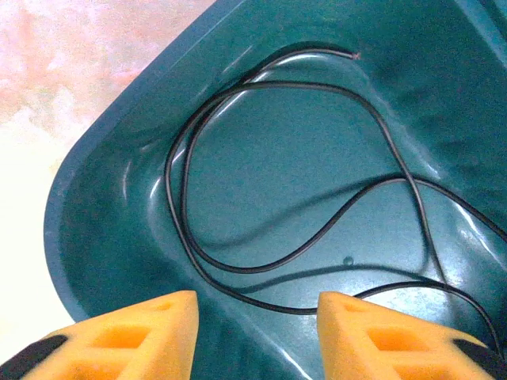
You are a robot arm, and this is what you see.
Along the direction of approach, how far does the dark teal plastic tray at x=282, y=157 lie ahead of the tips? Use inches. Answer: about 3.1 inches
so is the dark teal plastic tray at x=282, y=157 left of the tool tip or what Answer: no
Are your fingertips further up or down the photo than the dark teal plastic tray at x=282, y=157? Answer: down
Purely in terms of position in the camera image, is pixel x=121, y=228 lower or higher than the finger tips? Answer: higher
